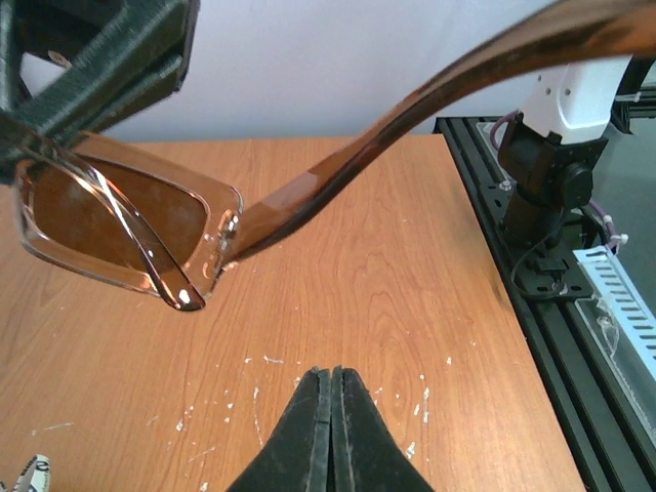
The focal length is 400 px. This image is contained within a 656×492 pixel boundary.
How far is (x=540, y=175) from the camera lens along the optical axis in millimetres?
379

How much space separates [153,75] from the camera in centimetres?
14.8

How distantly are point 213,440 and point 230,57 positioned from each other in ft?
1.862

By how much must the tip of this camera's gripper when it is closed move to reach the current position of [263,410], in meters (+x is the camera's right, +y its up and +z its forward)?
(-0.054, -0.107, 0.252)

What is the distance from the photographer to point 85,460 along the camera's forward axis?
1.054 ft

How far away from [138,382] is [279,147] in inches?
16.86

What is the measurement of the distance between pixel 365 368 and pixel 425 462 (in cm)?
9.2

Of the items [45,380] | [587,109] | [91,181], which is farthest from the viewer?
[45,380]

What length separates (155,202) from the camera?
0.128 metres

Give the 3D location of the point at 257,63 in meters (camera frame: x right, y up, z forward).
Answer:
(-0.109, 0.301, 0.653)

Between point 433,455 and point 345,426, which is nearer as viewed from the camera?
point 345,426

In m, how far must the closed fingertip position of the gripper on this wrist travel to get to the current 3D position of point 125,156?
0.099

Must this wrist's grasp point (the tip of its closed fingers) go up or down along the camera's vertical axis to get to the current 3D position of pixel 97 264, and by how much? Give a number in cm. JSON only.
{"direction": "up", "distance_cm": 3.0}

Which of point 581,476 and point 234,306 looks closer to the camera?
point 581,476

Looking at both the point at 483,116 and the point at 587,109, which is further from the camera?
the point at 483,116

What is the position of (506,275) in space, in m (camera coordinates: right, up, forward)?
(0.202, -0.031, 0.443)

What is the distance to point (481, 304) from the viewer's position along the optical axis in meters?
0.420

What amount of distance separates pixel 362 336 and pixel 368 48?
474 millimetres

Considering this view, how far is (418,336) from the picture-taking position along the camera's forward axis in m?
0.396

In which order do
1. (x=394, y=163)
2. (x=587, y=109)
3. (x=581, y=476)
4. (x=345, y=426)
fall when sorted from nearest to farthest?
(x=345, y=426) → (x=581, y=476) → (x=587, y=109) → (x=394, y=163)

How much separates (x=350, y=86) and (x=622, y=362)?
1.781ft

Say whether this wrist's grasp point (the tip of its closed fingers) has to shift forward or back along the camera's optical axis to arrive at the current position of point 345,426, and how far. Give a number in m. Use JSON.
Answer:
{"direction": "back", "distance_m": 0.028}

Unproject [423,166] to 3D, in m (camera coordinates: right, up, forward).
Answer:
(0.151, 0.123, 0.611)

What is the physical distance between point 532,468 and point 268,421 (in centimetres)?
21.2

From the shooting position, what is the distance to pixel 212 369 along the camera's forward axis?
377 millimetres

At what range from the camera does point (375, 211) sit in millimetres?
537

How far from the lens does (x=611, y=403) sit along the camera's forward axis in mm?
341
